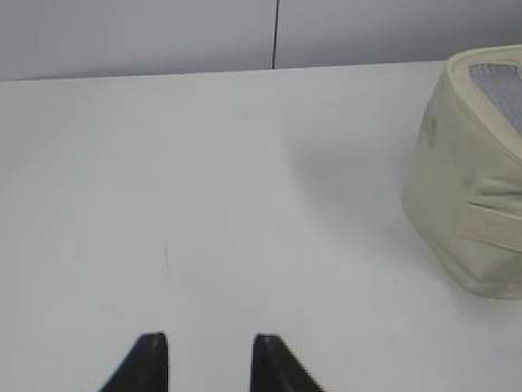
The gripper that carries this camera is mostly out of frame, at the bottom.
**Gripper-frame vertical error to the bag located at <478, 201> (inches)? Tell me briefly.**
The gripper should go 2.0 in down.

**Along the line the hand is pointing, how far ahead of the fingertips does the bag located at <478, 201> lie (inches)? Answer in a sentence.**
Measured along the approach axis, the fingertips are short of the bag located at <478, 201> by 10.9 in.

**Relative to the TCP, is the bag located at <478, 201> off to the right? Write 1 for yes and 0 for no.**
1

